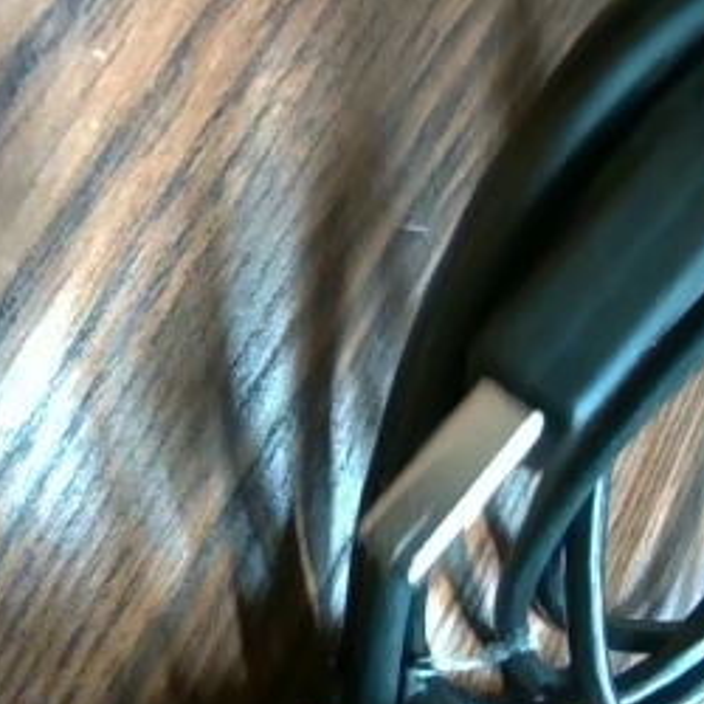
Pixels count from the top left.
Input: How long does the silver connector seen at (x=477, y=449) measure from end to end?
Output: roughly 0.019 m
